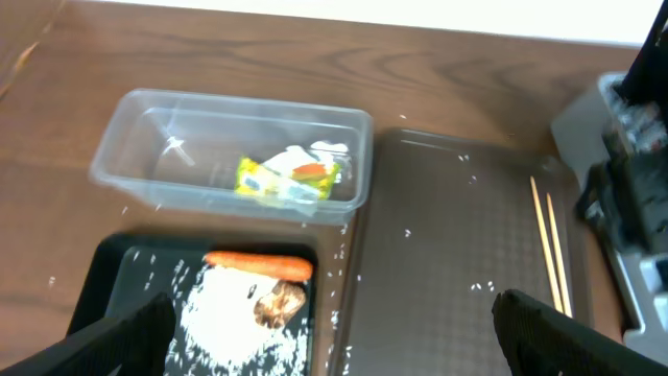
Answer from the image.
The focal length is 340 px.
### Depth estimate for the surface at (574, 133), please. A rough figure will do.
49cm

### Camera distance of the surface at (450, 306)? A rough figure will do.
42cm

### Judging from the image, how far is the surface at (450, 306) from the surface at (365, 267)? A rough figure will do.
11cm

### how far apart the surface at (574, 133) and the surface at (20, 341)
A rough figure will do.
77cm

